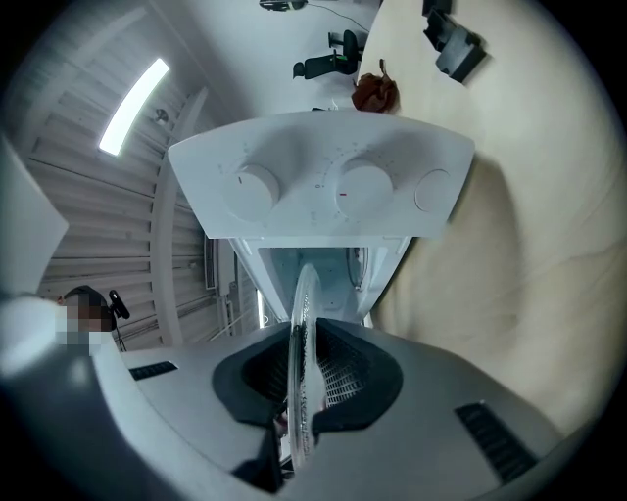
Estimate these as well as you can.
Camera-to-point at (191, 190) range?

0.097 meters

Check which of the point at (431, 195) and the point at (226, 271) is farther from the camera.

The point at (226, 271)

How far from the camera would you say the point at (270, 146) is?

0.079 meters

